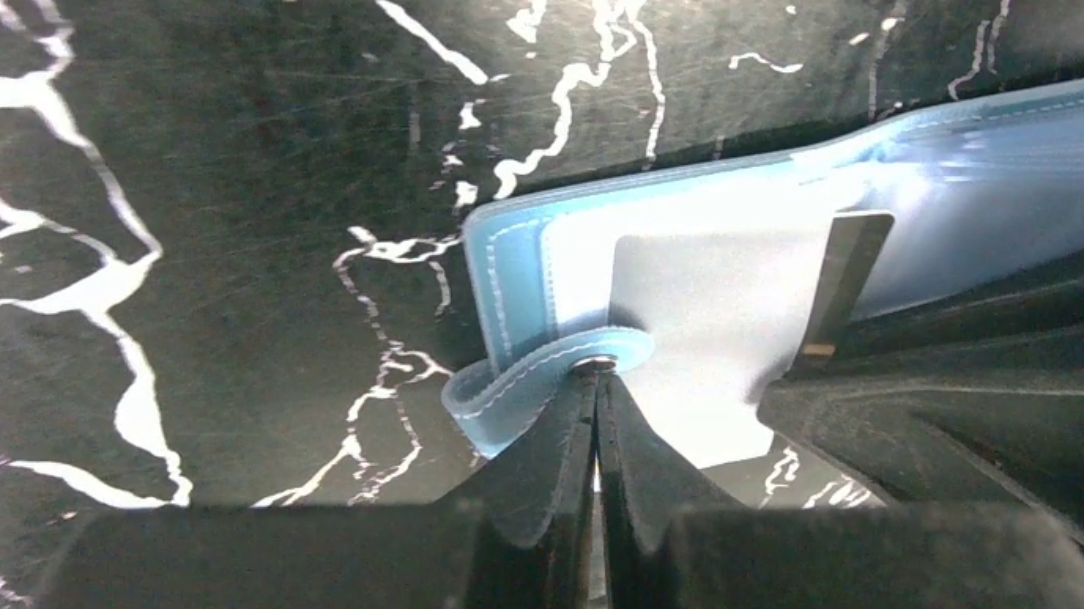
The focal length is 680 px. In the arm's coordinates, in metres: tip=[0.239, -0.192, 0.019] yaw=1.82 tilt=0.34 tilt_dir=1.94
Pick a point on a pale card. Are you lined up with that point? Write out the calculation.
Pale card: at (705, 312)
Going straight down, the gripper lands at: (584, 362)
Gap right in the image: about 0.024 m
Gap up in the image: about 0.016 m
Image right, in the arm's axes = (cos(yaw), sin(yaw)) = (cos(1.82), sin(1.82)) = (-0.247, 0.969)
Image up, in the arm's axes = (-sin(yaw), cos(yaw)) = (-0.969, -0.247)
Move = gap right * image right + gap up * image up = 0.024 * (-0.247, 0.969) + 0.016 * (-0.969, -0.247) = (-0.021, 0.019) m
Goal = tip + move = (0.239, -0.192) + (-0.021, 0.019) = (0.218, -0.173) m
Distance to move = sqrt((-0.021)^2 + 0.019^2) = 0.028 m
Lined up (within 0.02 m)? 0.028 >= 0.02, so no
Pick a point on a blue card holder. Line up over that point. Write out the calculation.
Blue card holder: at (1020, 186)
Going straight down, the gripper lands at: (584, 362)
Gap right in the image: about 0.087 m
Gap up in the image: about 0.039 m
Image right, in the arm's axes = (cos(yaw), sin(yaw)) = (cos(1.82), sin(1.82)) = (-0.247, 0.969)
Image up, in the arm's axes = (-sin(yaw), cos(yaw)) = (-0.969, -0.247)
Move = gap right * image right + gap up * image up = 0.087 * (-0.247, 0.969) + 0.039 * (-0.969, -0.247) = (-0.059, 0.075) m
Goal = tip + move = (0.239, -0.192) + (-0.059, 0.075) = (0.180, -0.117) m
Distance to move = sqrt((-0.059)^2 + 0.075^2) = 0.095 m
Lined up before the move (within 0.02 m)? 0.095 >= 0.02, so no
